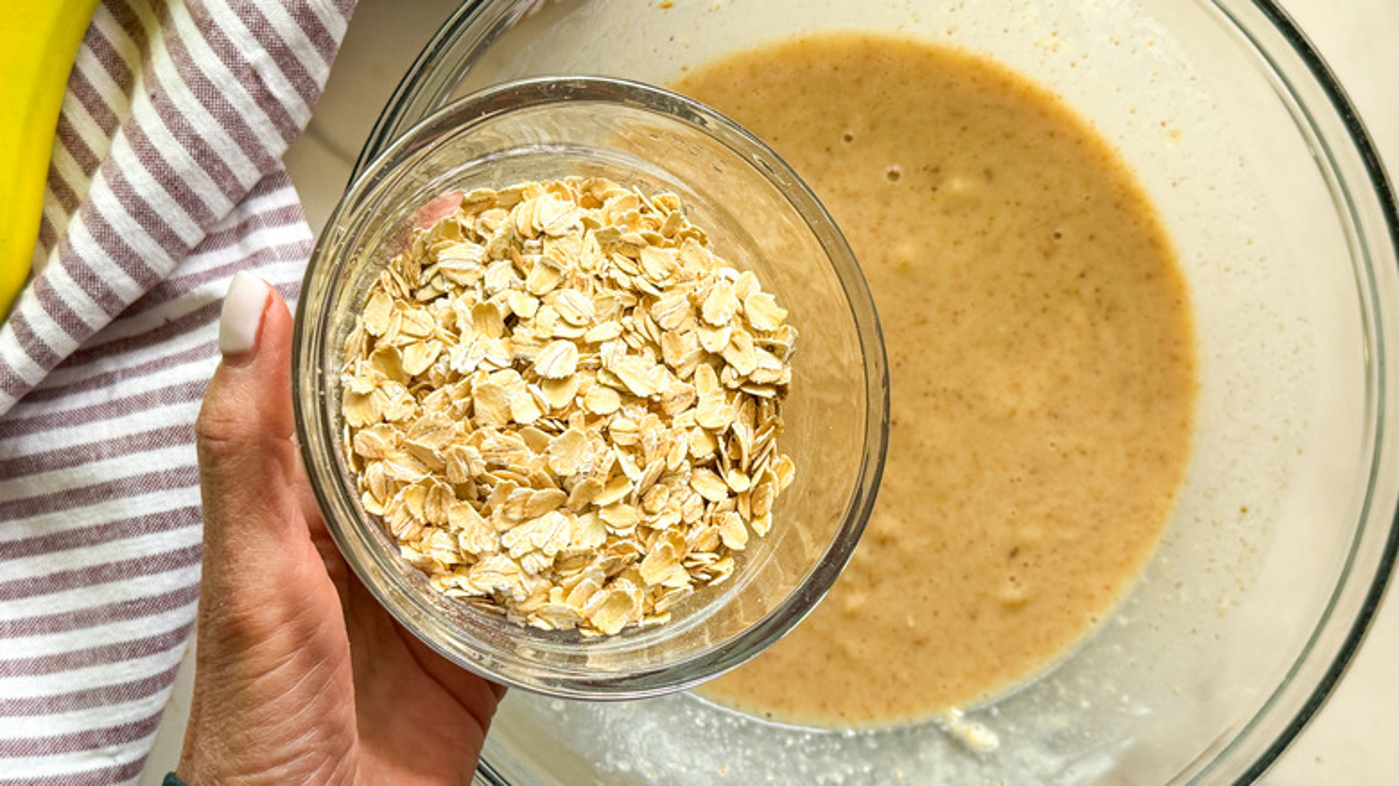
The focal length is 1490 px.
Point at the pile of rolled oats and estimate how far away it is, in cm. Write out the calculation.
Position in the image: (569, 404)
Opposite edges: (411, 243), (727, 576)
Size in pixels = sqrt((727 - 411)**2 + (576 - 243)**2) = 459 px
Real size ~ 8.8 cm
Distance from the camera = focal length * real size / size in pixels = 1490 * 8.8 / 459 = 28.6 cm
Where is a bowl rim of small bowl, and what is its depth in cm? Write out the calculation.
Position in the image: (323, 420)
Opposite edges: (382, 151), (791, 625)
Size in pixels = sqrt((791 - 382)**2 + (625 - 151)**2) = 626 px
Real size ~ 12.3 cm
Distance from the camera = focal length * real size / size in pixels = 1490 * 12.3 / 626 = 29.3 cm
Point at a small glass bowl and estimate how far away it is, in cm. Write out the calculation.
Position in the image: (739, 235)
Opposite edges: (486, 90), (750, 655)
Size in pixels = sqrt((750 - 486)**2 + (655 - 90)**2) = 624 px
Real size ~ 12.8 cm
Distance from the camera = focal length * real size / size in pixels = 1490 * 12.8 / 624 = 30.6 cm
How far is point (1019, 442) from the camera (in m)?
0.341
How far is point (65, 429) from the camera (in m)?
0.333
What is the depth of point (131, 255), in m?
0.323
